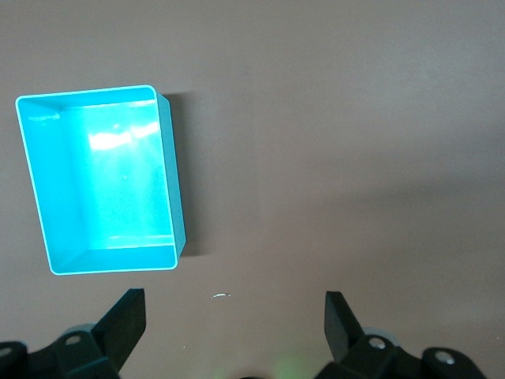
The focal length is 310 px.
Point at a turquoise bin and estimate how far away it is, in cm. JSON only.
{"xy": [175, 198], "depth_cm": 59.7}
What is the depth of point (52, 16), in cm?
57.5
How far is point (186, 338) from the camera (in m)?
0.69
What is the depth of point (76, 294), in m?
0.68
